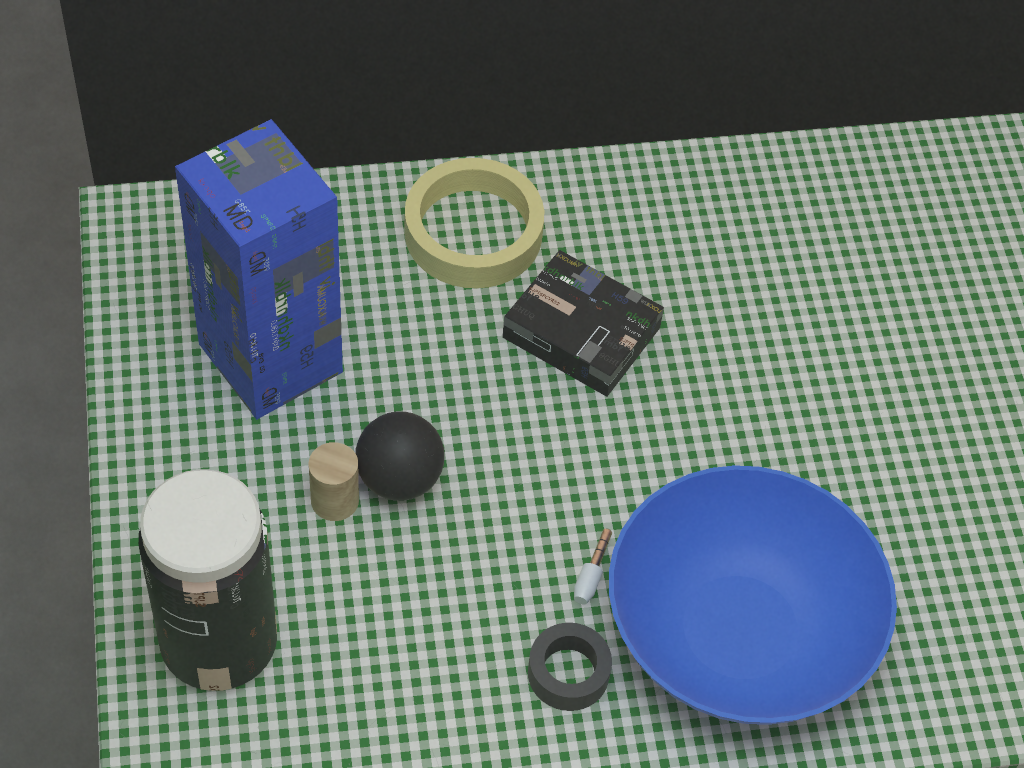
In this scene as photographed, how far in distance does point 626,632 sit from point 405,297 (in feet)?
1.018

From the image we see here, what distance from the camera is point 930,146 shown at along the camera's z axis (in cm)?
149.1

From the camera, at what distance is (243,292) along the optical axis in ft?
3.976

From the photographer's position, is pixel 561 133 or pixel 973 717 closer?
pixel 973 717

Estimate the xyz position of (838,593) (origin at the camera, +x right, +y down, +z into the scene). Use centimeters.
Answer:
(20.3, 13.0, 125.9)

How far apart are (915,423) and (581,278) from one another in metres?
0.244

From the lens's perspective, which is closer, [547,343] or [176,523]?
[176,523]

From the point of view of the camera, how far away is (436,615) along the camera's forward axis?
1257 mm

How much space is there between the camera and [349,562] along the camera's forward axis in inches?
50.16

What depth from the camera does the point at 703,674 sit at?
1238mm

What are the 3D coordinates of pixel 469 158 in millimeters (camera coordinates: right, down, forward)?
(-30, -159, 1431)

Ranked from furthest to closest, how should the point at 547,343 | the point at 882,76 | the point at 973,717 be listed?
1. the point at 882,76
2. the point at 547,343
3. the point at 973,717

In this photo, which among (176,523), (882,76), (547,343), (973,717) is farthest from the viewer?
(882,76)

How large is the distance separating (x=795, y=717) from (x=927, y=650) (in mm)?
132

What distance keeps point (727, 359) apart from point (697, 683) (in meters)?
0.248

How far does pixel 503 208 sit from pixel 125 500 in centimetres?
34.5

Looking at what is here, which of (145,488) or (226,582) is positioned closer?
(226,582)

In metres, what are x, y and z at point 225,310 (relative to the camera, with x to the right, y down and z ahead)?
(-0.179, -0.046, 1.264)

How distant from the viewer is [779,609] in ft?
4.155

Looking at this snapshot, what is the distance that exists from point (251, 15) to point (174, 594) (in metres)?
0.618

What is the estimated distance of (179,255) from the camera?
4.596 feet

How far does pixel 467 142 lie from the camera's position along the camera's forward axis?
5.741 ft

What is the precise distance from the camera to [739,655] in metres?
1.247
